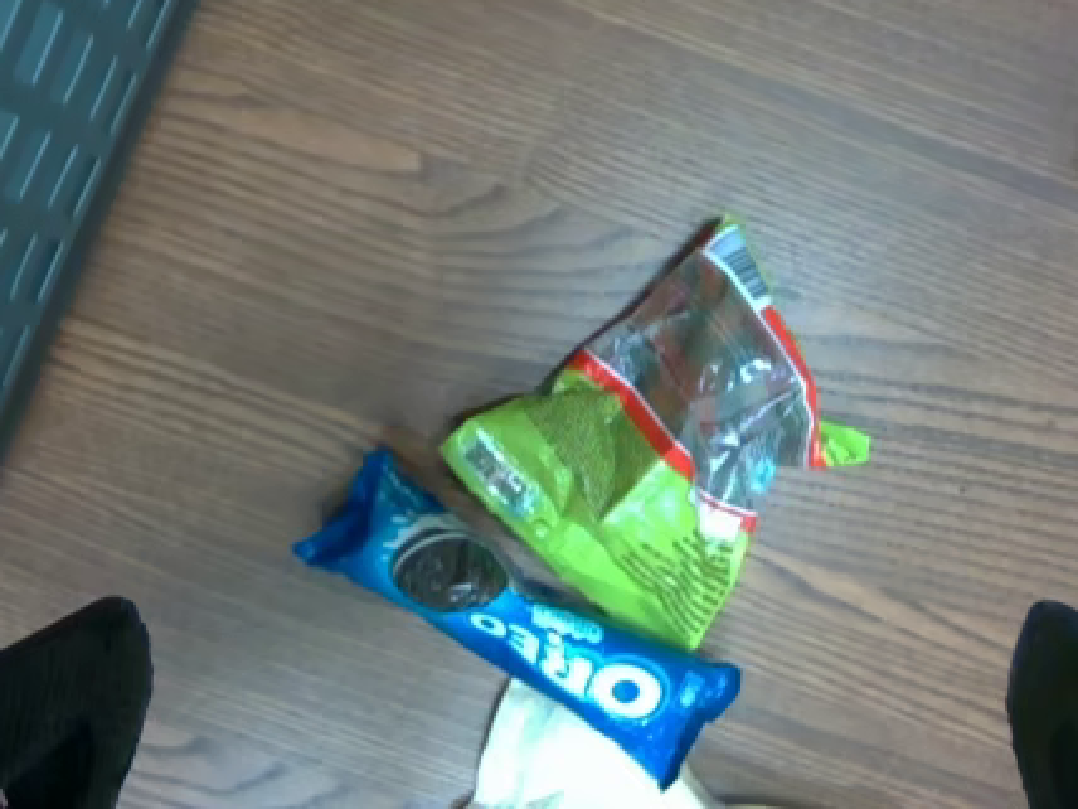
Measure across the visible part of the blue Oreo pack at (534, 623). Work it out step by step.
Physical size ~ 17.9 cm
Edges: (345, 504), (699, 727)
Size in the image = sqrt((699 - 345)**2 + (727 - 504)**2) = 418 px
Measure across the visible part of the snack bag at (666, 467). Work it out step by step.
Physical size ~ 13.9 cm
Edges: (547, 561), (803, 360)
Size in the image = sqrt((803 - 547)**2 + (561 - 360)**2) = 325 px
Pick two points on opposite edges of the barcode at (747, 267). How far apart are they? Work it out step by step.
Physical size ~ 3.3 cm
Edges: (717, 236), (769, 291)
Size in the image = sqrt((769 - 717)**2 + (291 - 236)**2) = 76 px
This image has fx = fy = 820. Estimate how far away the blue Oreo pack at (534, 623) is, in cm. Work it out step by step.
Distance from the camera = focal length * physical size / size in the image = 820 * 17.9 / 418 = 35.1 cm
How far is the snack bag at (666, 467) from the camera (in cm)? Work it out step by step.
Distance from the camera = focal length * physical size / size in the image = 820 * 13.9 / 325 = 35.1 cm
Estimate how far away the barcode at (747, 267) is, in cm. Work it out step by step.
Distance from the camera = focal length * physical size / size in the image = 820 * 3.3 / 76 = 35.6 cm
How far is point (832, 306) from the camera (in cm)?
38.7
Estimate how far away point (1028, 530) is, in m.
0.392
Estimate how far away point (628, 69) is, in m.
0.382
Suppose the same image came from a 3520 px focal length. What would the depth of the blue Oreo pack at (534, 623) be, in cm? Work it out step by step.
Distance from the camera = focal length * physical size / size in the image = 3520 * 17.9 / 418 = 150.7 cm
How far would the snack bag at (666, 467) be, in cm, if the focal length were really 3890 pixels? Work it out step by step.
Distance from the camera = focal length * physical size / size in the image = 3890 * 13.9 / 325 = 166.4 cm
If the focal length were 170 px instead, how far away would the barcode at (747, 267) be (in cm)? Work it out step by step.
Distance from the camera = focal length * physical size / size in the image = 170 * 3.3 / 76 = 7.4 cm
